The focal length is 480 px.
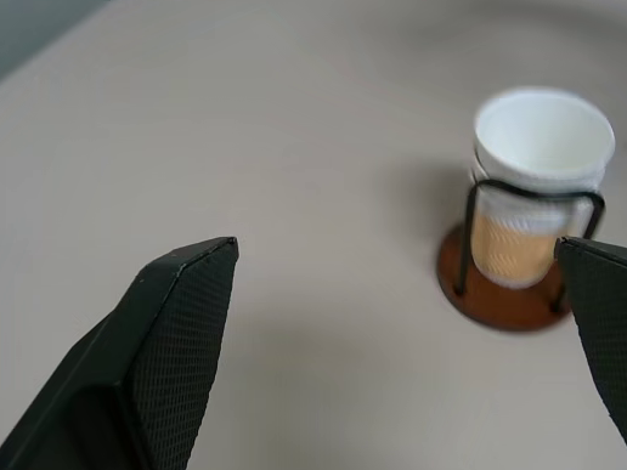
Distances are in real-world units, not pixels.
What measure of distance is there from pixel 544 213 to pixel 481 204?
3.5 cm

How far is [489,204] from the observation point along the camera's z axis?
10.27 inches

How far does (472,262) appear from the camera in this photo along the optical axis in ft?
1.07

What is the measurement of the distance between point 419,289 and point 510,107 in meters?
0.14

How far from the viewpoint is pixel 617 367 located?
7.7cm

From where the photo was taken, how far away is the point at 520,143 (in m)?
0.27

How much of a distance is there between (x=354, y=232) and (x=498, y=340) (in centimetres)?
13.2

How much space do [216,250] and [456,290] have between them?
0.24m

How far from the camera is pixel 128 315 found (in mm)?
69

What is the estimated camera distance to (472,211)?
0.26 meters

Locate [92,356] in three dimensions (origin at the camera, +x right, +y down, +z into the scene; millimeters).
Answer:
(-28, 16, 63)

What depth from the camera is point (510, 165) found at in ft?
0.77

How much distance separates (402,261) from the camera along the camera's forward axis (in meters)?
0.35

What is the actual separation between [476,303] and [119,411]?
280 millimetres

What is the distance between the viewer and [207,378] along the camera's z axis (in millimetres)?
88

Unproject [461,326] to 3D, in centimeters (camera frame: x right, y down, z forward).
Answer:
(9.7, 6.0, 31.1)

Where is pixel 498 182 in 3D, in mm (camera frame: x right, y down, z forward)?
(96, -27, 243)

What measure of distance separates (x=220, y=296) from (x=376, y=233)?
27.9 centimetres
